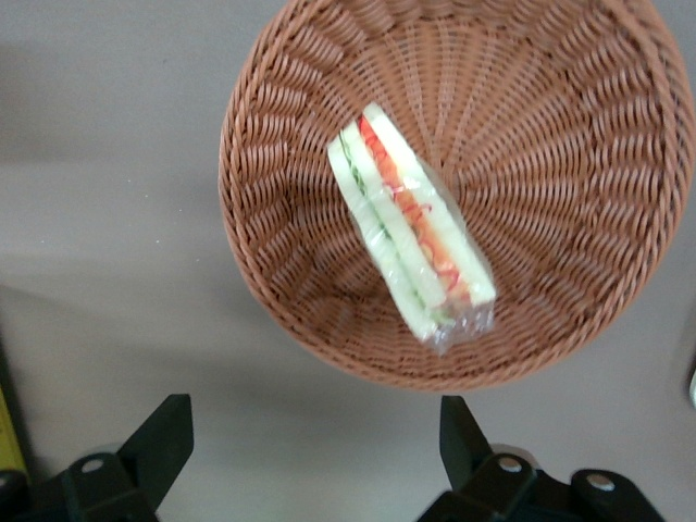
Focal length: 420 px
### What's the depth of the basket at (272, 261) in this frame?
~310 mm

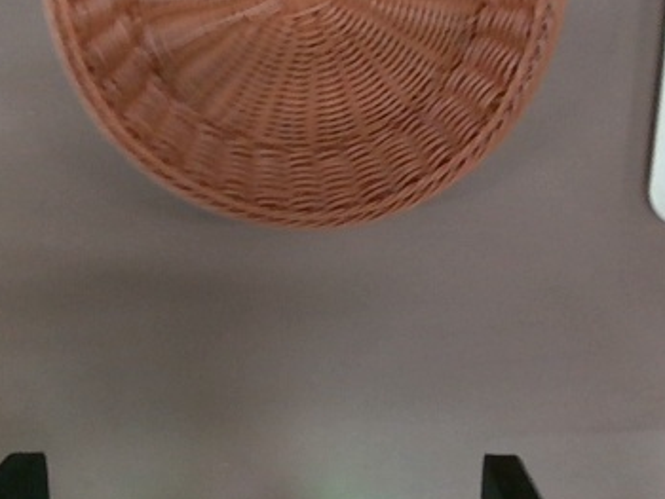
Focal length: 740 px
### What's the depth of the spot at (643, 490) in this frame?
~666 mm

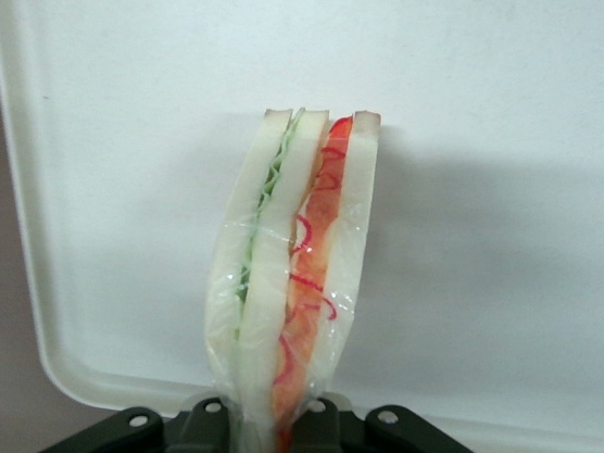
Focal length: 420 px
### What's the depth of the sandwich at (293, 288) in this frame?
~126 mm

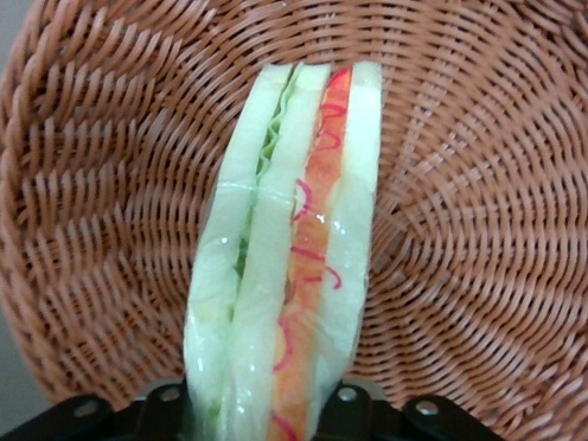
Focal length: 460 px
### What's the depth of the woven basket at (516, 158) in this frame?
~187 mm

